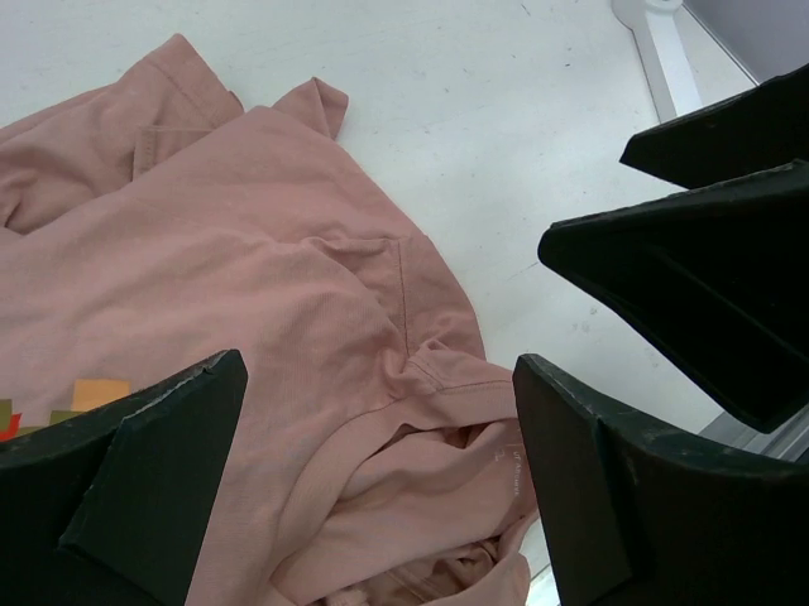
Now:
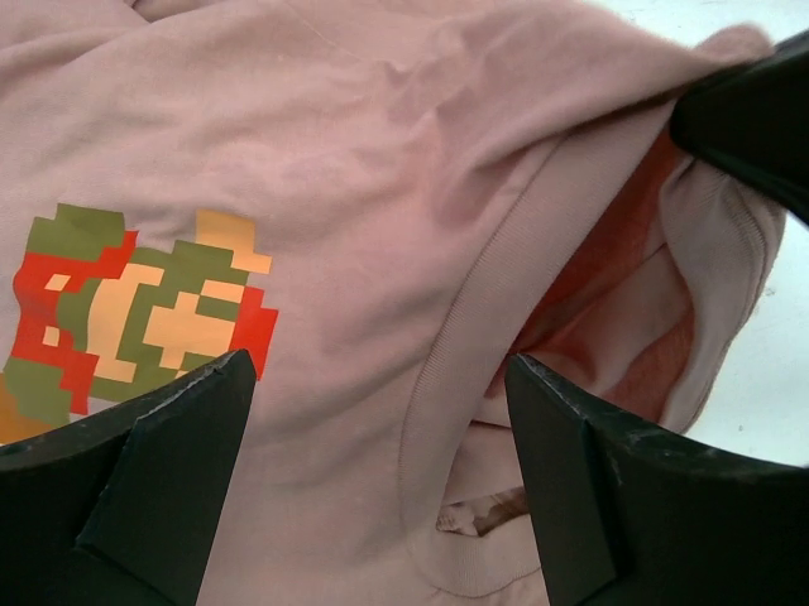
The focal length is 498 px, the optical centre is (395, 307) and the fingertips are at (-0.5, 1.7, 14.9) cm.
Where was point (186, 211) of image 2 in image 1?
[64, 384]
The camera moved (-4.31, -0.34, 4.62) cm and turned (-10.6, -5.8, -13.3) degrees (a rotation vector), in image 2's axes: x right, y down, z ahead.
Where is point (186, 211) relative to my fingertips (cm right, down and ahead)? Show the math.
Match in image 1: (64, 384)
Lens distortion: small
Without the rotation = (64, 384) rotated by (10.6, 5.8, 13.3) degrees = (134, 222)
Shift in x = 134 − 186 = -52 px
Pixels from centre = 134 − 395 = -261 px
Depth = (focal length × move right − pixels from centre × move ahead) ÷ shift = (498 × (-4.31) − (-261) × 4.62) ÷ (-52) = (-2146.38 − (-1205.82)) ÷ (-52) = -940.56 ÷ (-52) = 18.1 cm
Right of the camera = (x − centre x) × depth ÷ focal length = (186 − 395) × 18.1 ÷ 498 = -7.6 cm
Down from the camera = (y − centre y) × depth ÷ focal length = (211 − 307) × 18.1 ÷ 498 = -3.5 cm
Offset = (right, down, depth) − fingertips = (-7.6, -3.5, 18.1) − (-0.5, 1.7, 14.9) = (-7.1, -5.2, 3.2) cm
Would closing now pinch that exact spot? no
